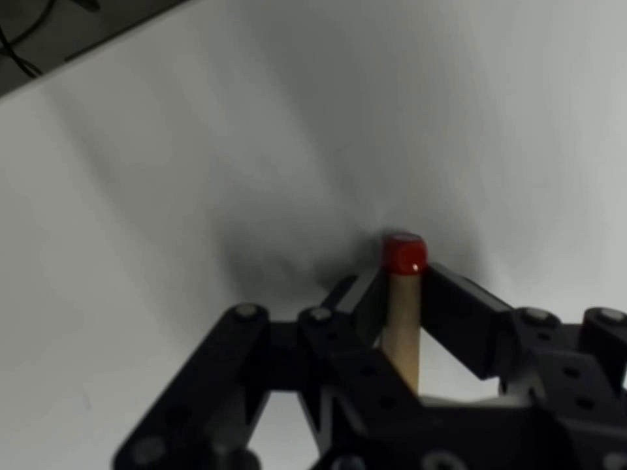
- camera range to pixel (544, 86) (cm): 15.5
- camera range to pixel (226, 420) (cm): 9.2
- camera range to pixel (245, 309) (cm): 12.5
- camera range to pixel (256, 255) (cm): 16.0
- camera range to pixel (413, 44) (cm): 14.9
- camera range to pixel (152, 412) (cm): 8.9
- distance from camera to pixel (607, 26) (cm): 15.2
- 3D dist pixel (245, 309) to pixel (256, 255) (cm): 3.8
